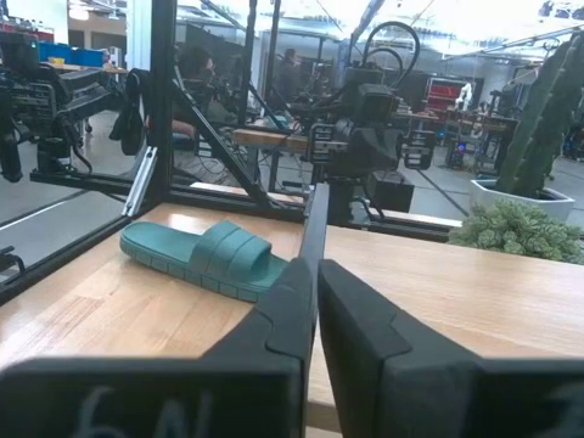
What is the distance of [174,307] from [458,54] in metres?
4.76

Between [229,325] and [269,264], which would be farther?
[269,264]

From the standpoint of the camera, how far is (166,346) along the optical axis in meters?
0.38

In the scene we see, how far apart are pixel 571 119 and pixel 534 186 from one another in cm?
10.6

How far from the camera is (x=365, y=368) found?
67 millimetres

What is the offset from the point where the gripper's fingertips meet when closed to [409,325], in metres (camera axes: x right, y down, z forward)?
(0.013, 0.000, -0.041)

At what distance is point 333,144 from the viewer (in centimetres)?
58.7

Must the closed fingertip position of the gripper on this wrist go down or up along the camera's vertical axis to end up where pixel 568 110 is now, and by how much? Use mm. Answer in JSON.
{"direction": "up", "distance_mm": 175}

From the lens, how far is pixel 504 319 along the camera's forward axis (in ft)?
0.71

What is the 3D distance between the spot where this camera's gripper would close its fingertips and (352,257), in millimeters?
165

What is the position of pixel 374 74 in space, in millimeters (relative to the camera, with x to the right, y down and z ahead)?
(128, -225, 622)

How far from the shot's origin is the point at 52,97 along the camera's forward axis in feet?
2.66

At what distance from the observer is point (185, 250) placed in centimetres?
50.0

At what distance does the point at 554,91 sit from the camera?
57.5 cm

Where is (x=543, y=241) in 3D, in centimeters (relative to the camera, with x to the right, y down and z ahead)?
(29.9, 2.7, 48.1)

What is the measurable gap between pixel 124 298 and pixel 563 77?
0.66 meters

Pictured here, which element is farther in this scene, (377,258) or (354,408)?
(377,258)

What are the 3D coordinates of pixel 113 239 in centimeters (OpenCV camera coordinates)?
(-27.7, 3.1, 60.4)

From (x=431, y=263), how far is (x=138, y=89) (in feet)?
2.34

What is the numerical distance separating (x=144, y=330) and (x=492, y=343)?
32.7cm

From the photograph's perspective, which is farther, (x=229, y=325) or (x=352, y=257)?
(x=229, y=325)

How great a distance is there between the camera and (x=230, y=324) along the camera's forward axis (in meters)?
0.43

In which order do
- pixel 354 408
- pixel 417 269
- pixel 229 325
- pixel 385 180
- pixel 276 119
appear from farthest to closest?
pixel 385 180, pixel 276 119, pixel 229 325, pixel 417 269, pixel 354 408

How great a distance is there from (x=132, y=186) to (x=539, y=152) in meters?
0.72

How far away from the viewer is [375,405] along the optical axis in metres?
0.06

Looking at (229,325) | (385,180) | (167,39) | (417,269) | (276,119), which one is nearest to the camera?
(417,269)

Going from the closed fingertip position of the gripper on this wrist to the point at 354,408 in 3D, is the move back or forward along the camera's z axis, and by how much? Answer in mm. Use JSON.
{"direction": "back", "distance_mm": 36}
